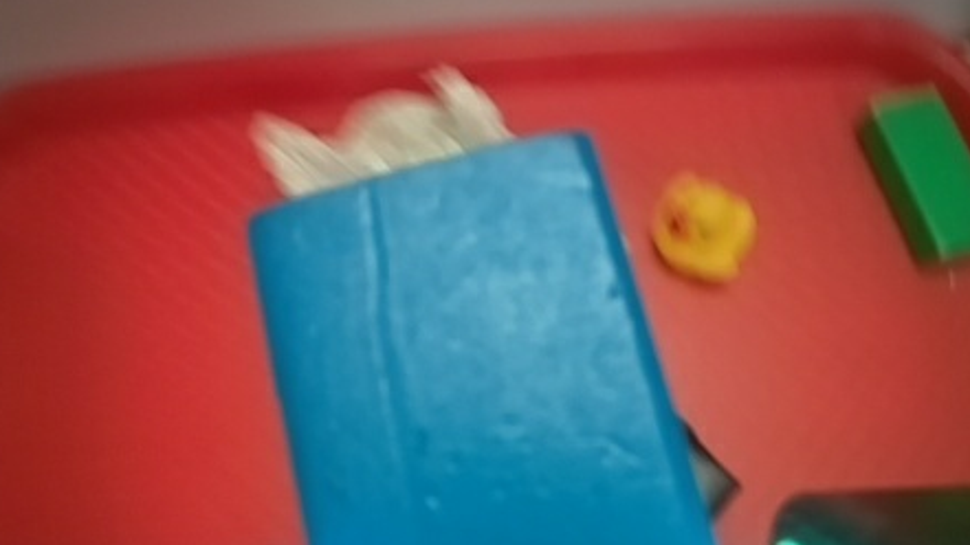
the yellow rubber duck real width = 1.4 inches
the green block near (938, 190) → the yellow rubber duck near (702, 227) length = 3.5 inches
